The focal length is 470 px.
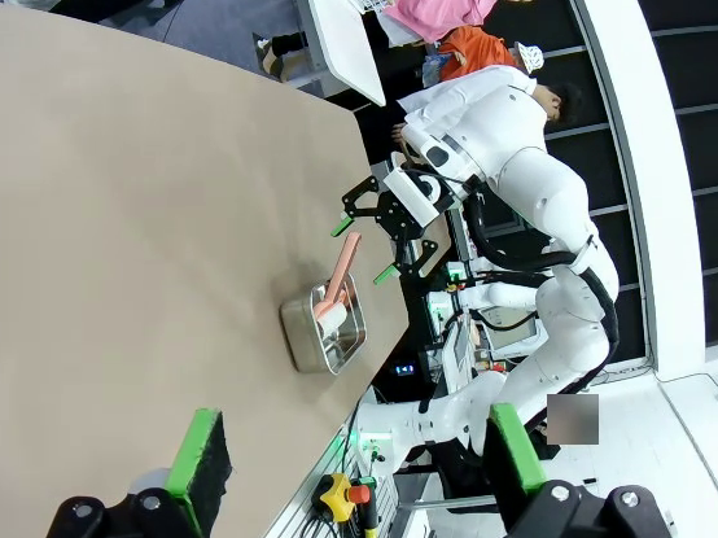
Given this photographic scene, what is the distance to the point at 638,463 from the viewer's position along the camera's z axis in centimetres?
292.3

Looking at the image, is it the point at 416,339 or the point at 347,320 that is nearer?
the point at 347,320

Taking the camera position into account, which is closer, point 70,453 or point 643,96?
point 70,453

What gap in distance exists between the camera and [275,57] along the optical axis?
117.84 inches

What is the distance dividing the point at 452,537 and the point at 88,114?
3.086 metres

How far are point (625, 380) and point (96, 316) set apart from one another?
16.453ft

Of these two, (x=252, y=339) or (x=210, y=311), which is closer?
(x=210, y=311)

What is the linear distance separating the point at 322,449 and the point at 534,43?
14.977 feet

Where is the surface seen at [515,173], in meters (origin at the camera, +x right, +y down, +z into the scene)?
(0.212, -0.131, 0.610)

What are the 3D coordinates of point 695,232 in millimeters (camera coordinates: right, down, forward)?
(3241, -381, 3733)

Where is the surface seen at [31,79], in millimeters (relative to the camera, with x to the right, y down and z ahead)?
(-277, -165, 310)

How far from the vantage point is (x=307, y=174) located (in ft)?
2.720

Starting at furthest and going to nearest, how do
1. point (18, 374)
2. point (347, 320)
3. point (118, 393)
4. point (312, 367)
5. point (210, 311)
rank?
point (347, 320), point (312, 367), point (210, 311), point (118, 393), point (18, 374)

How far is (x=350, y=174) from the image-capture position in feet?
3.484

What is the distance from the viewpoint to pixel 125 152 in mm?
416

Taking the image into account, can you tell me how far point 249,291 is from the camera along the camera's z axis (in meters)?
0.581

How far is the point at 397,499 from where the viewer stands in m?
1.310

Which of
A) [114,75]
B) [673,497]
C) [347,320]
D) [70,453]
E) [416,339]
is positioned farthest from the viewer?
[673,497]

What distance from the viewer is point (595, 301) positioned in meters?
0.619

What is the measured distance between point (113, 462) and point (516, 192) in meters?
0.568

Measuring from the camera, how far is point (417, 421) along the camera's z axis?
1088 millimetres

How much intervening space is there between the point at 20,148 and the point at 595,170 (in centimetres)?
479.2

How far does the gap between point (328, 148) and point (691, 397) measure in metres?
4.250
